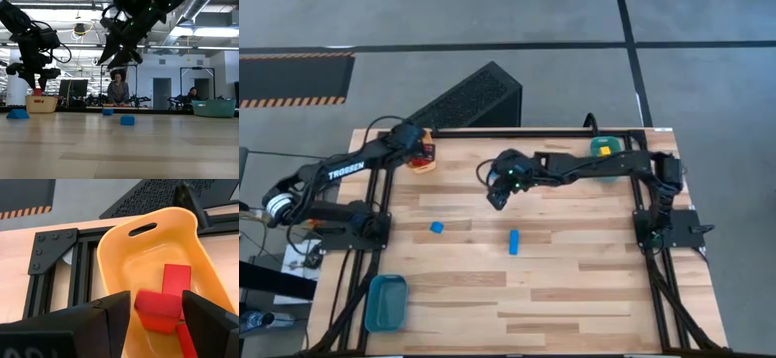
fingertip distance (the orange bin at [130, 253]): 10.5 cm
